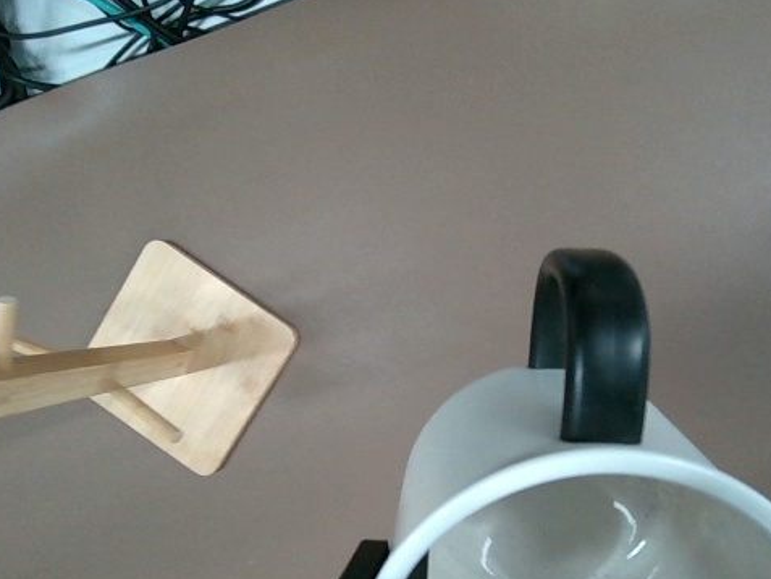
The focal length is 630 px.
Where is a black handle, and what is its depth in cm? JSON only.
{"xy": [590, 329], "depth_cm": 12.0}
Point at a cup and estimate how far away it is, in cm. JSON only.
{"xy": [561, 508], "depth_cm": 20.3}
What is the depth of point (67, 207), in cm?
56.9
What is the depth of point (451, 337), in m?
0.54
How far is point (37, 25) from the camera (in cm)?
56.1
